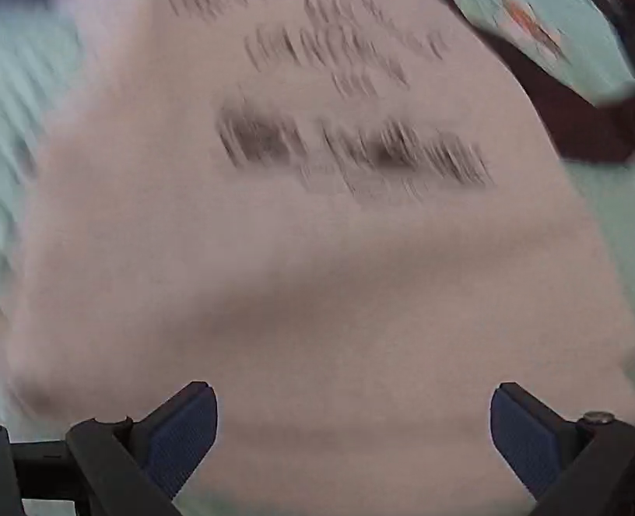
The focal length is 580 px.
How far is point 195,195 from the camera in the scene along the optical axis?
268mm

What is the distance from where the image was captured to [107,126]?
0.867ft

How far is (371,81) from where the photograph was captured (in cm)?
39.2

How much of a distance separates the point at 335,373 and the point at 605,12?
6.003ft

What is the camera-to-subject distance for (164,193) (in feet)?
0.85

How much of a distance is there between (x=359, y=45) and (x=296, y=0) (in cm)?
5.9

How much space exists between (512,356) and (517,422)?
21.2 centimetres

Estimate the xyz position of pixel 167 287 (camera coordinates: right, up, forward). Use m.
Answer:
(-0.063, -0.012, 0.239)

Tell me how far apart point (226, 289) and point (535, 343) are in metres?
0.20

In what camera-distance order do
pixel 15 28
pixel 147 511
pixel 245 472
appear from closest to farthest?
1. pixel 147 511
2. pixel 245 472
3. pixel 15 28

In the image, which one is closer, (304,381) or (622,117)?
(304,381)

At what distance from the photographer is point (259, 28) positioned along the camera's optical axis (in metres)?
0.36

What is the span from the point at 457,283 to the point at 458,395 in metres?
0.07

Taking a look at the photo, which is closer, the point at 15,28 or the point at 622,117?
the point at 15,28

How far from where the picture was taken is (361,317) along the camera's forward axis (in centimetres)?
28.2

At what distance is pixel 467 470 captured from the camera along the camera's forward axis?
270 millimetres

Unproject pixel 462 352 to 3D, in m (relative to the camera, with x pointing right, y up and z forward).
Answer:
(0.078, -0.051, 0.304)

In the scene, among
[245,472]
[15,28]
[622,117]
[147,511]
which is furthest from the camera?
[622,117]

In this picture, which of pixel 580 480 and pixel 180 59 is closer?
pixel 580 480

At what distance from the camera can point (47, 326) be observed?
8.11 inches

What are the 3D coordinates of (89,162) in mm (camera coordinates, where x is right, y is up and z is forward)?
(-106, 44, 251)

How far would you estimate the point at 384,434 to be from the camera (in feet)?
0.85

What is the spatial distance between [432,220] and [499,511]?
175 millimetres
